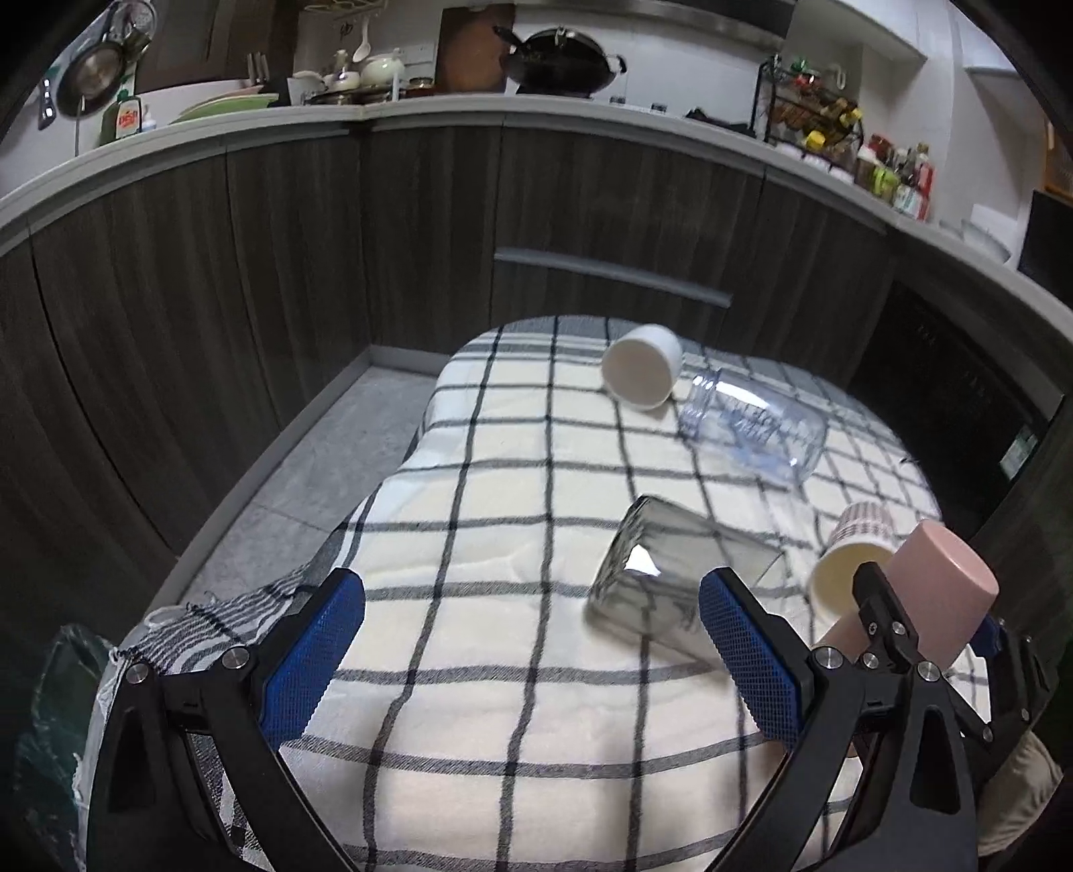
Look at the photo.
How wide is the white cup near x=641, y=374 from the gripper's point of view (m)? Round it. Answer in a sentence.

Measured across, the white cup near x=641, y=374 comes to 0.07 m.

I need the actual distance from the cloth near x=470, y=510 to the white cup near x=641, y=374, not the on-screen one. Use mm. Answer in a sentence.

The segment joining the cloth near x=470, y=510 and the white cup near x=641, y=374 has a length of 193 mm.

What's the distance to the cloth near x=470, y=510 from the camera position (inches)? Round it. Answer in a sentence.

Measured from the camera, the cloth near x=470, y=510 is 10 in away.

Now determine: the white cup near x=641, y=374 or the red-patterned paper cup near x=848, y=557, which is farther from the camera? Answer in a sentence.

When the white cup near x=641, y=374 and the red-patterned paper cup near x=848, y=557 are compared by camera distance, the farther is the white cup.

